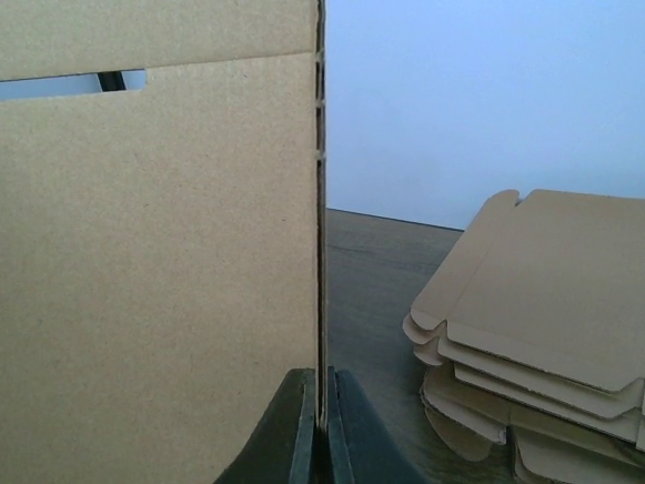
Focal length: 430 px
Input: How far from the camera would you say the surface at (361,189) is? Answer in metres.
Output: I'd estimate 0.603 m.
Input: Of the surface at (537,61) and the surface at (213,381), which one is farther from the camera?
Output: It's the surface at (537,61).
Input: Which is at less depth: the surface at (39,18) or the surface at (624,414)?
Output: Should be the surface at (39,18).
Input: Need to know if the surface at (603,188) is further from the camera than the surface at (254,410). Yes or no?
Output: yes
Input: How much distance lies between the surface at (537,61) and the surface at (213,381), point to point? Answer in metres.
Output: Just about 0.456 m.
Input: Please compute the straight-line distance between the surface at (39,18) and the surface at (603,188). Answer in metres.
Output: Roughly 0.506 m.
